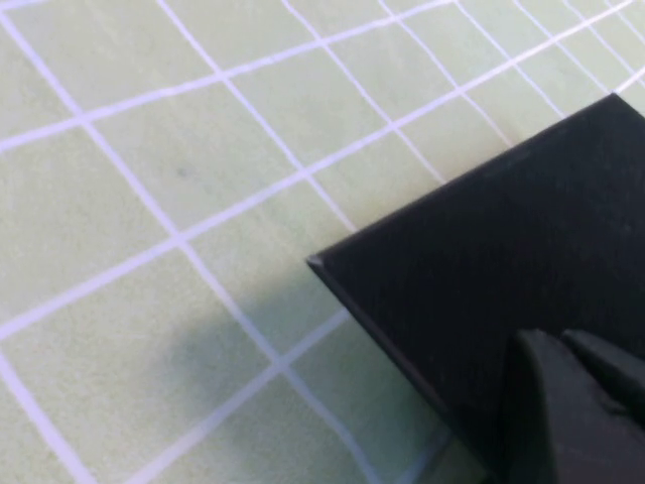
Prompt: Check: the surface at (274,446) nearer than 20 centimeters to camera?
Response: Yes

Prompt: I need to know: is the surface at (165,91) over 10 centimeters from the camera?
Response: Yes

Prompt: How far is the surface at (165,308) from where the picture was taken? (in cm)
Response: About 13.8 centimeters

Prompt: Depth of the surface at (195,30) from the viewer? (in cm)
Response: About 18.8 centimeters

